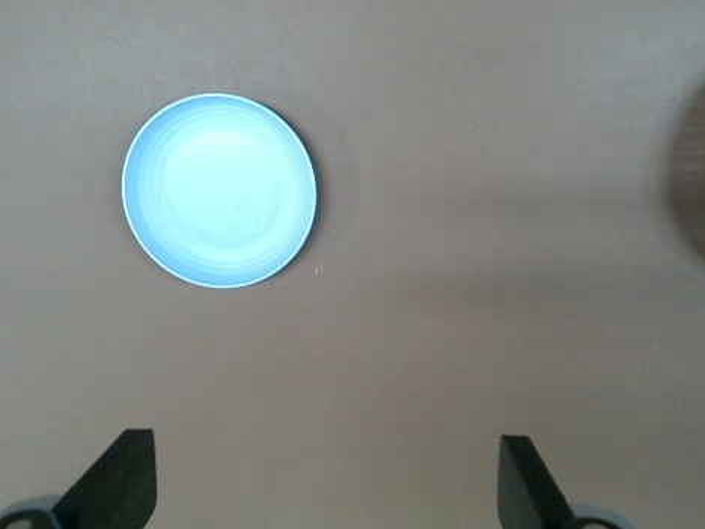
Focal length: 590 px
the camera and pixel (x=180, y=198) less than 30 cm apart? No.
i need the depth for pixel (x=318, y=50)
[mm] Approx. 583 mm.
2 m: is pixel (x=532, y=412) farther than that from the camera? No.
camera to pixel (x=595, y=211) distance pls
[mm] Approx. 616 mm.
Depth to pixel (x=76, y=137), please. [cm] Approx. 60.9 cm.
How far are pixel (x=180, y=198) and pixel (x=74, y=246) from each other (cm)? Approx. 13.2 cm.
